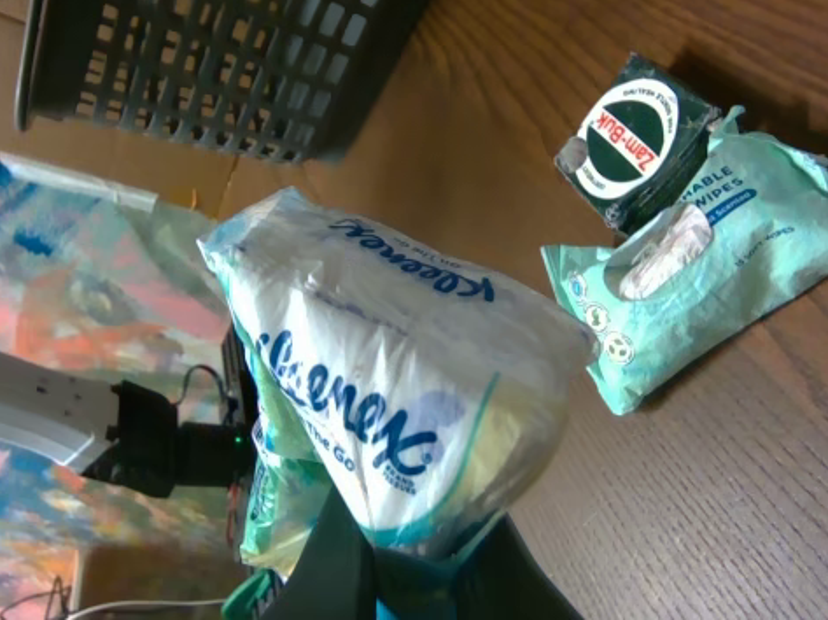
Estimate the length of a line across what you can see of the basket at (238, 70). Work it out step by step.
Real span ≈ 29.6 cm
Edges: (20, 75), (387, 75)
Span in pixels = 387 - 20 = 367 px
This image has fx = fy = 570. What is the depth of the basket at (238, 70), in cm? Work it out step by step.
Distance from the camera = focal length × real span / span in pixels = 570 × 29.6 / 367 = 46.0 cm
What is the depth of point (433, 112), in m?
0.45
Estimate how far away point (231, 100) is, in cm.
49.8
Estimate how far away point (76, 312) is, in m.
1.07
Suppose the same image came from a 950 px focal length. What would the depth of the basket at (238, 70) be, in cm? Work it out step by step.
Distance from the camera = focal length × real span / span in pixels = 950 × 29.6 / 367 = 76.6 cm
